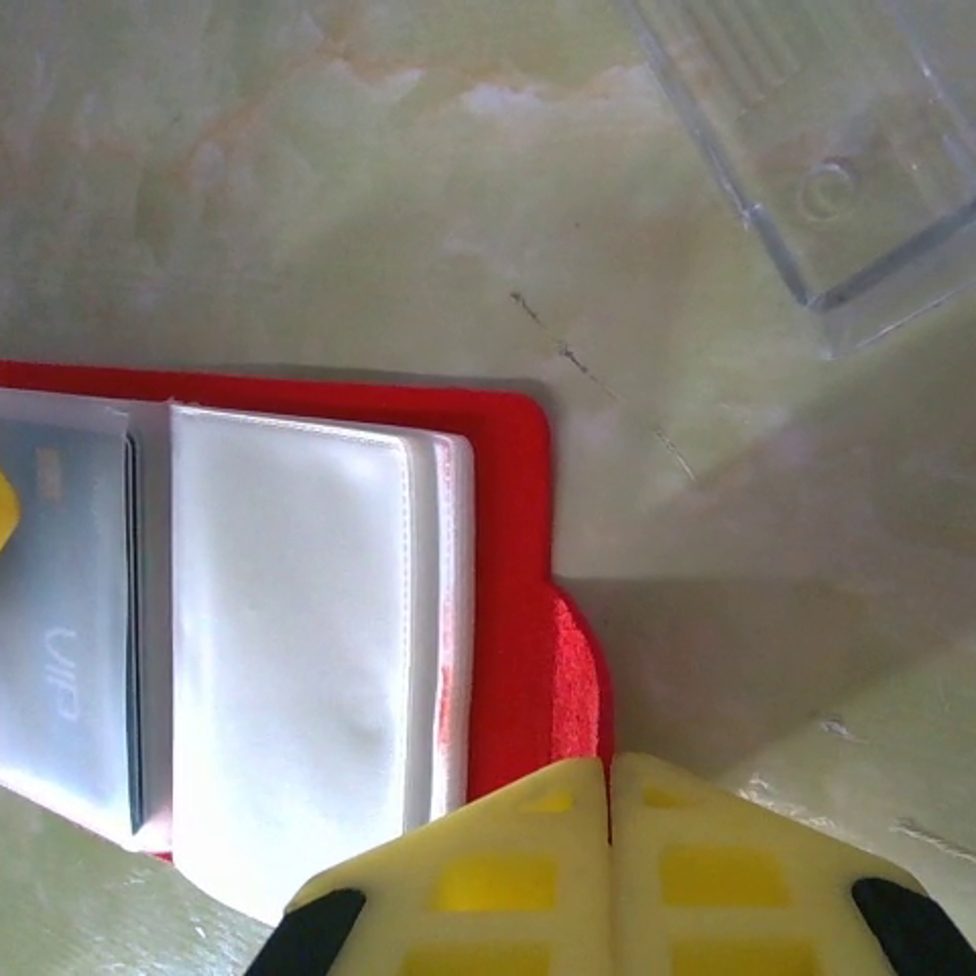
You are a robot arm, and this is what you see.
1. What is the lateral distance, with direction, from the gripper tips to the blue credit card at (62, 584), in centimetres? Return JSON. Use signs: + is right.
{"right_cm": -11.6}
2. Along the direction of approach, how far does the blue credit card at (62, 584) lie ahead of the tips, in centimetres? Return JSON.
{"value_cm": 7.5}
